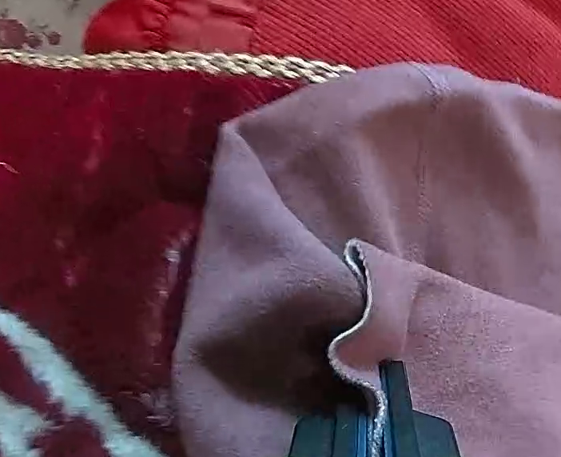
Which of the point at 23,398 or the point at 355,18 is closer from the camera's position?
the point at 23,398

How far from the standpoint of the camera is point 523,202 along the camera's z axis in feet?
0.461

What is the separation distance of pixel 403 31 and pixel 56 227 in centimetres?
13.0

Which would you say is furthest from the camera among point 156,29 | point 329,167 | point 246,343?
point 156,29

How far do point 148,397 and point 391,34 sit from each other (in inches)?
5.41

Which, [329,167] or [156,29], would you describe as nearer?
[329,167]

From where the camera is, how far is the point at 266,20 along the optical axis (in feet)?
0.524

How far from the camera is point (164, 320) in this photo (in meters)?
0.133

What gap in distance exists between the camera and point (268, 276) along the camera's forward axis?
10.9 cm

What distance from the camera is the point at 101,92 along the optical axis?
0.154 metres

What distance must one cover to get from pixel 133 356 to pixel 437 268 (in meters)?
0.089

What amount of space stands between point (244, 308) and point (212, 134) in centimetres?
6.3

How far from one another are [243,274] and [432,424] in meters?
0.053

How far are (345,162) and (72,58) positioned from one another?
0.385 ft

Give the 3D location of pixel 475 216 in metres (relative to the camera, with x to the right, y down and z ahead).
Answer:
(0.057, -0.004, 0.138)

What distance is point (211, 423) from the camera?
10.0cm

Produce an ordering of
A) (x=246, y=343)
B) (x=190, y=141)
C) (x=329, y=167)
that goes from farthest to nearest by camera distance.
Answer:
(x=190, y=141) → (x=329, y=167) → (x=246, y=343)

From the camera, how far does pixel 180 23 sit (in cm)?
17.3

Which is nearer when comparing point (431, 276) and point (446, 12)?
point (431, 276)

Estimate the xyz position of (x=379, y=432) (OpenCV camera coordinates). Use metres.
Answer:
(0.018, 0.040, 0.089)

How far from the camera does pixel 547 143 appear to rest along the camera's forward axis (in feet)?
0.475

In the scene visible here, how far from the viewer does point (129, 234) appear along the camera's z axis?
141 millimetres

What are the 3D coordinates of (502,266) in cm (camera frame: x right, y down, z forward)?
(6.8, 1.1, 14.1)
